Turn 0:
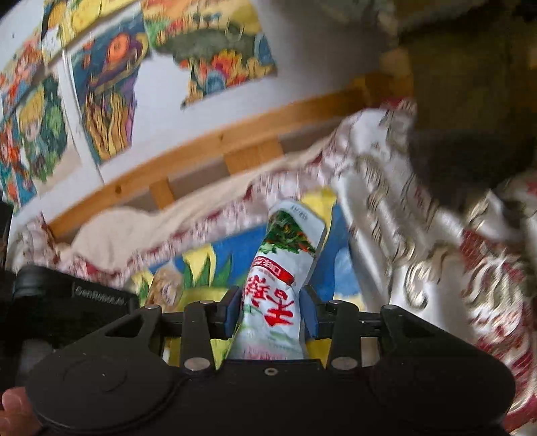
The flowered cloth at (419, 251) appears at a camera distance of 18.7cm.
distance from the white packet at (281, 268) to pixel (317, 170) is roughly 29.2cm
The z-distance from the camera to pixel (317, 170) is 39.6cm.
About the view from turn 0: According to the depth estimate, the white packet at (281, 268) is 14.0cm from the camera.
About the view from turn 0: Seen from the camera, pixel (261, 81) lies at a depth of 49.1cm.
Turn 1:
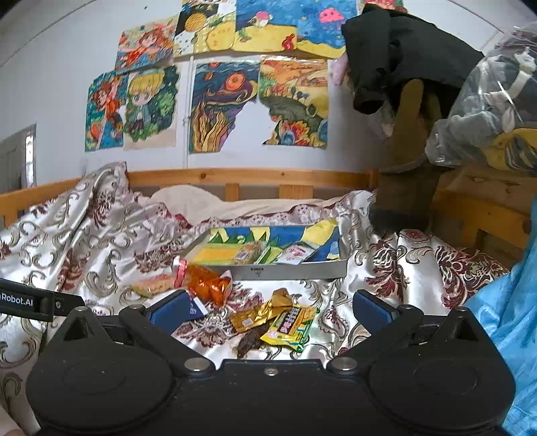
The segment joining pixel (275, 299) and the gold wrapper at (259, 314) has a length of 3.1cm.
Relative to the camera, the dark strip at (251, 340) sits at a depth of 30.9cm.
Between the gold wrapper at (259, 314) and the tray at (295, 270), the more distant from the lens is the tray.
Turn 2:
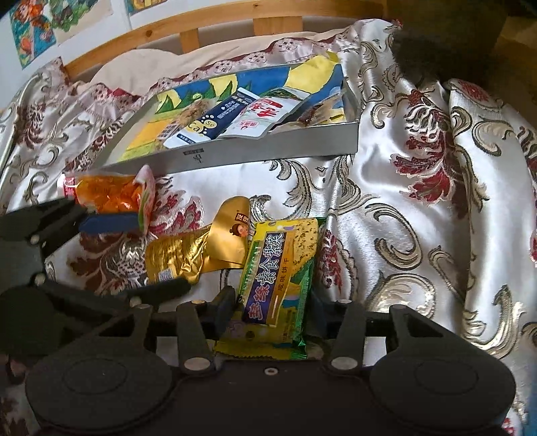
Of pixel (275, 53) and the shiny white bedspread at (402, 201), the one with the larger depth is pixel (275, 53).
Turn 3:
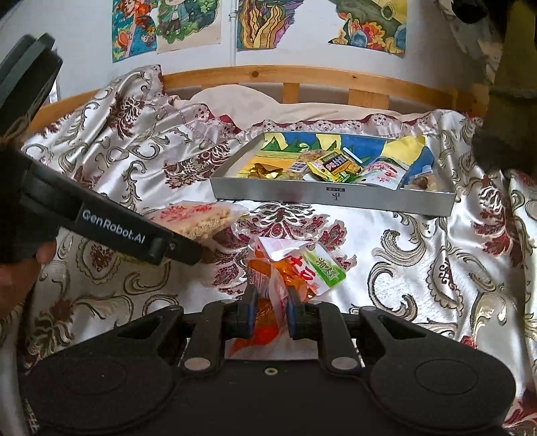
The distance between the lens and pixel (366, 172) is 32.6cm.
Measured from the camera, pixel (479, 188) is 28.2cm away.
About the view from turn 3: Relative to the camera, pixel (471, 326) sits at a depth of 15.2cm.
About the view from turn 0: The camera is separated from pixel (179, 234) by 42.7cm.
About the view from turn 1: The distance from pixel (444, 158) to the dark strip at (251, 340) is 41.2cm.
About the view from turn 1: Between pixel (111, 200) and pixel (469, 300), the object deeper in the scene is pixel (111, 200).
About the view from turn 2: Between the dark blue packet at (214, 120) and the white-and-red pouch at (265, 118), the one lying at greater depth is the dark blue packet.
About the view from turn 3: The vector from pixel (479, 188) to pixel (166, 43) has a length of 98.1cm.
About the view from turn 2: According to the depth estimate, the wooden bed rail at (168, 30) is 44.3cm from the camera.
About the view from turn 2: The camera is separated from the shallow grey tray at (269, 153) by 23.7cm.
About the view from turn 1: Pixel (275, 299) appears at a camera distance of 36.8cm.
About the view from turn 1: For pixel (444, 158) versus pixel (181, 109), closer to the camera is pixel (444, 158).
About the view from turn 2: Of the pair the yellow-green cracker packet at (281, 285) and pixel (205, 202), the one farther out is pixel (205, 202).
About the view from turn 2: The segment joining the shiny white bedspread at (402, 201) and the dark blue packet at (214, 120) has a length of 23.8cm.
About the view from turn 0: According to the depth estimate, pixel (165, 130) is 52.7cm from the camera.
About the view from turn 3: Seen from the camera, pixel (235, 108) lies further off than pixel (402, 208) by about 33.4cm.
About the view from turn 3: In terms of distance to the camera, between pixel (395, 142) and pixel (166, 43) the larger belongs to pixel (166, 43).
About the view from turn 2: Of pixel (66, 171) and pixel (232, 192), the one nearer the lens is pixel (232, 192).
